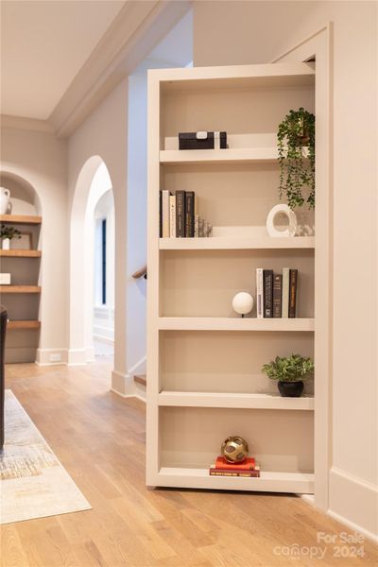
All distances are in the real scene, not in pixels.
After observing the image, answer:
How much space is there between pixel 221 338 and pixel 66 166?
4.83m

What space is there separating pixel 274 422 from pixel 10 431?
1.91 m

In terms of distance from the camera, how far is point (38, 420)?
13.4 ft

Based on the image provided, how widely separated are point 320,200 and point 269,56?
0.91 m

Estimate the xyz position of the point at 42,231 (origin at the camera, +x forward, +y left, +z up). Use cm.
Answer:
(687, 178, 63)

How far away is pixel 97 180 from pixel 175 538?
579 centimetres

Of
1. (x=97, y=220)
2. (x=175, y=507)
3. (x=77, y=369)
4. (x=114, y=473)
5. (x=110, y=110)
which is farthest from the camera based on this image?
(x=97, y=220)

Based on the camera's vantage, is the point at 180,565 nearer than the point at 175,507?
Yes

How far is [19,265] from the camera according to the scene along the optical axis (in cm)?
703

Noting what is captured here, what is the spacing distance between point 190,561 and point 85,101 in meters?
4.80

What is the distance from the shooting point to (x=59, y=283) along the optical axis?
695cm

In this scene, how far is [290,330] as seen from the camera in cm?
257

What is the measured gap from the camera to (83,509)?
8.02ft

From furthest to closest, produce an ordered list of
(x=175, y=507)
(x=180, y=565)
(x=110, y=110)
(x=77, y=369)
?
1. (x=77, y=369)
2. (x=110, y=110)
3. (x=175, y=507)
4. (x=180, y=565)

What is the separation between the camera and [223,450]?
2.70m

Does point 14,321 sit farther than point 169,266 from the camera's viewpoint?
Yes

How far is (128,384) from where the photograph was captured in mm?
4961

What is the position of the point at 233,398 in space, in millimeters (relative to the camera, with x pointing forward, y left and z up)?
(2654, -212, -541)

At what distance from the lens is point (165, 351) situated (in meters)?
2.84

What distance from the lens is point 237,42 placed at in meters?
3.13

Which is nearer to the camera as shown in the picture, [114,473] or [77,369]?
[114,473]

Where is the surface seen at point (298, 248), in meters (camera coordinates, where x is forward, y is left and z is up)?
(2.60, -0.50, 0.16)

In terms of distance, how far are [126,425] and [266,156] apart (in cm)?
222
